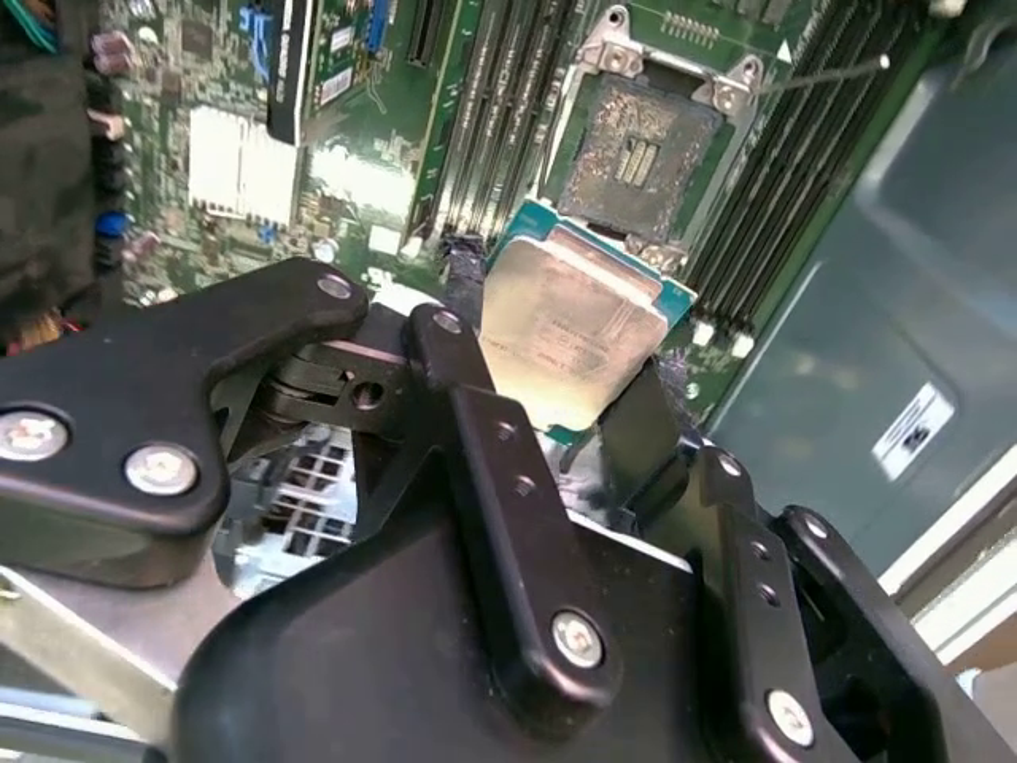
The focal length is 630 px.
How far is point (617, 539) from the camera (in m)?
0.090
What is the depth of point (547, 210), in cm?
13.6
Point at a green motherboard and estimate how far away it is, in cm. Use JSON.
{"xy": [436, 112], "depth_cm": 22.9}
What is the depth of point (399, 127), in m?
0.261
